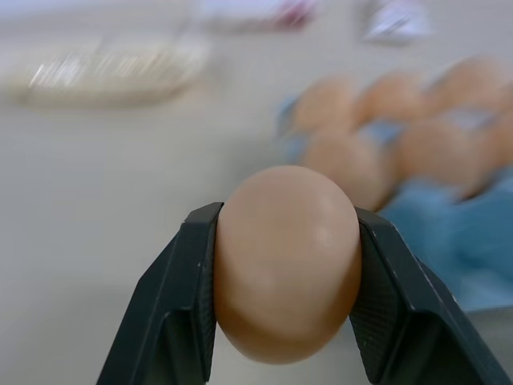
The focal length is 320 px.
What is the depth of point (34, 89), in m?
0.29
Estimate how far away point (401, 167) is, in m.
0.14
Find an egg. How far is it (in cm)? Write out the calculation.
Pixel: (287, 260)
Opposite edges: (214, 265), (361, 265)
Span in the image = 361 - 214 = 147 px
Actual span ~ 3.5 cm
Depth = focal length * actual span / span in the image = 320 * 3.5 / 147 = 7.6 cm
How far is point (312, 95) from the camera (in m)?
0.17
